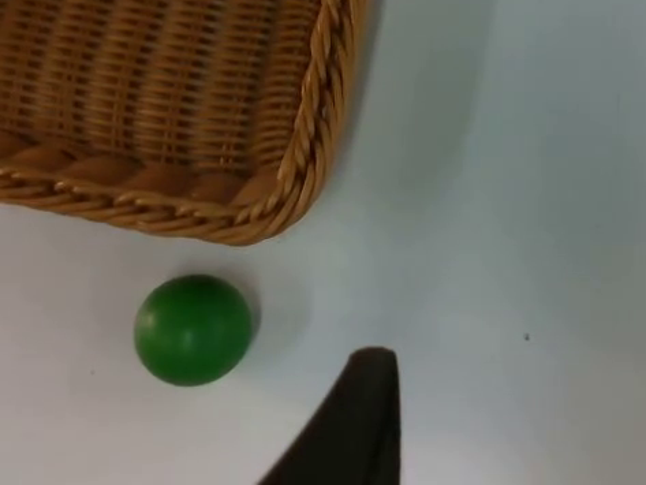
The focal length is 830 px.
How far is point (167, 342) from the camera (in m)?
0.319
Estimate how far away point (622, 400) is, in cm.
33.6
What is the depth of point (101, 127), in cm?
36.4
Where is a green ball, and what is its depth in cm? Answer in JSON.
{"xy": [193, 331], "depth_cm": 31.9}
